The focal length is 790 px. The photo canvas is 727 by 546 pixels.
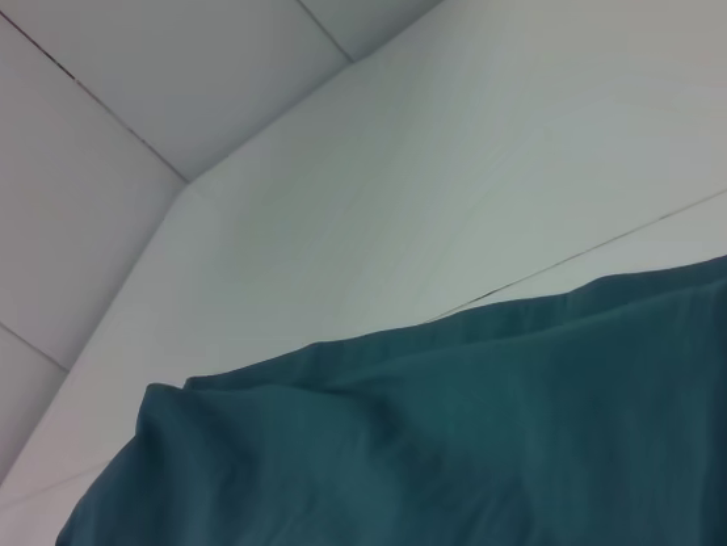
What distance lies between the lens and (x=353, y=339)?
562 millimetres

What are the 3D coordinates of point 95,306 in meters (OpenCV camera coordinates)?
(-0.378, 0.047, 1.138)

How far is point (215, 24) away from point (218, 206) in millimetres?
243

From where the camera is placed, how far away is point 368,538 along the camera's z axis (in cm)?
40.5

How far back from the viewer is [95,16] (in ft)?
3.664

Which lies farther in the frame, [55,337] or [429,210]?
[55,337]

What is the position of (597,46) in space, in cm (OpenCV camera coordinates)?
(17.6, -17.0, 60.2)

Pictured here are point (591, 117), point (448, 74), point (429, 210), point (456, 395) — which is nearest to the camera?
point (456, 395)

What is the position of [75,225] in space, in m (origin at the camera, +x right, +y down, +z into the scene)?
(-0.409, -0.068, 1.151)

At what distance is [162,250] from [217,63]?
0.893 feet

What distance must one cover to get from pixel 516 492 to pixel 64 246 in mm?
927

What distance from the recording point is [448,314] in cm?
49.8

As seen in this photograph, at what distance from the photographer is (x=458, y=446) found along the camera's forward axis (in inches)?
15.87

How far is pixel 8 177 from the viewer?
1.100 metres

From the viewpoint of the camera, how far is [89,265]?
45.24 inches

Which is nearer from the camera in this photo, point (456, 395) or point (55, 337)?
point (456, 395)

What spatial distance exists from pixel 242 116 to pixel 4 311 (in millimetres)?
421

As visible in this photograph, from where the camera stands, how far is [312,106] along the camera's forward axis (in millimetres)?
1073

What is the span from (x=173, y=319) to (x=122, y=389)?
9.1 cm

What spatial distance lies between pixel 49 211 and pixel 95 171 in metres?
0.103

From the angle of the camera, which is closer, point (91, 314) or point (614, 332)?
point (614, 332)

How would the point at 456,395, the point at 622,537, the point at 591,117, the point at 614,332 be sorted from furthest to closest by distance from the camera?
1. the point at 591,117
2. the point at 456,395
3. the point at 614,332
4. the point at 622,537

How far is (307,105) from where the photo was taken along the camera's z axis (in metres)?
1.095
